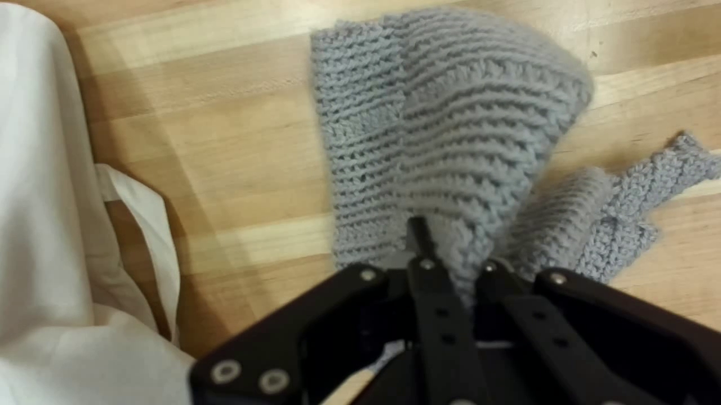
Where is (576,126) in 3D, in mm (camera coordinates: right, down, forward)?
(127, -45, 243)

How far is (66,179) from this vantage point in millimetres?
226

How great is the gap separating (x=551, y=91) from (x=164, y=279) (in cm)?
24.3

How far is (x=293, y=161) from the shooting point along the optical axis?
0.254 m

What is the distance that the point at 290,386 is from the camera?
0.277ft

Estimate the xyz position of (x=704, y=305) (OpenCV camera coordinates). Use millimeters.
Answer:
(227, 68, 273)

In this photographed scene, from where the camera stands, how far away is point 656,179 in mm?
231

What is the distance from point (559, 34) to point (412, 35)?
0.090 metres

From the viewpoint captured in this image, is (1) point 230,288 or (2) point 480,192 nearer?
(2) point 480,192

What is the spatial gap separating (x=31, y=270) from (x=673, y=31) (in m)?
0.366

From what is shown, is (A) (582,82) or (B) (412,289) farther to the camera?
(A) (582,82)

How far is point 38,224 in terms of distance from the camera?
0.214 meters

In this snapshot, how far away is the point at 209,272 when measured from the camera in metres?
0.276

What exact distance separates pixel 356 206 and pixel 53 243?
16.1 centimetres

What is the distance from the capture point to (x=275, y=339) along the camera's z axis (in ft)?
0.302

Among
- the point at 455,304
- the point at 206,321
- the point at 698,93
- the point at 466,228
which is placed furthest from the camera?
the point at 206,321

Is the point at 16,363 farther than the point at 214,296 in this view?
No

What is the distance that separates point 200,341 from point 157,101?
6.43 inches

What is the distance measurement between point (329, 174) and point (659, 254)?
8.53 inches

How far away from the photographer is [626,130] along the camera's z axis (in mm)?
243

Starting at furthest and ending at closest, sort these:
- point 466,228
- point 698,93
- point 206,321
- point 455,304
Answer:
point 206,321 > point 698,93 > point 466,228 > point 455,304

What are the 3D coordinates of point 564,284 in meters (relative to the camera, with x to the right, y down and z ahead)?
(0.057, 0.023, 0.116)

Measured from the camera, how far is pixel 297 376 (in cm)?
8.4
